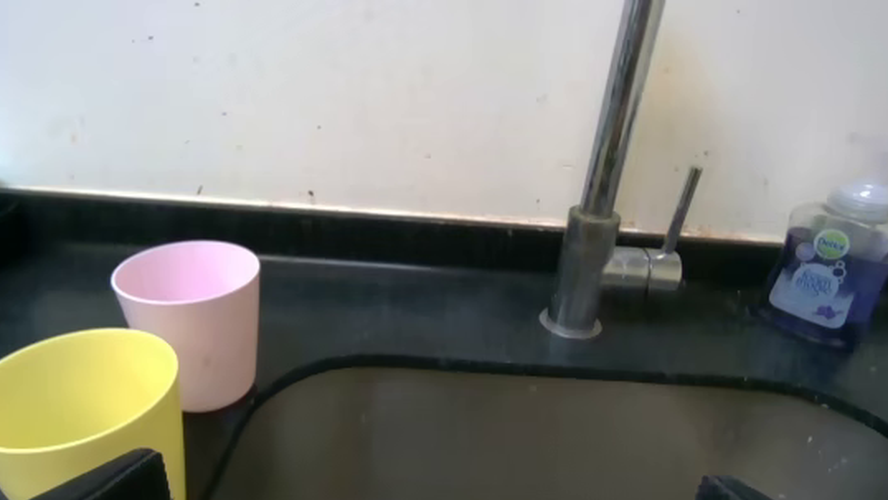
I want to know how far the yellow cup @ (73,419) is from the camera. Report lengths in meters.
Its depth is about 0.248 meters.

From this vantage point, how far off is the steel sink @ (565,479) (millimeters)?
421 millimeters.

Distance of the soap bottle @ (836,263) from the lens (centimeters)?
Somewhere near 42.0 centimeters.

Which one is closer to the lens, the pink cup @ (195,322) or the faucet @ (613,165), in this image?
The nearer one is the pink cup.

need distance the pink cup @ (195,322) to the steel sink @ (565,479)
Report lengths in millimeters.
That's roughly 298 millimeters.

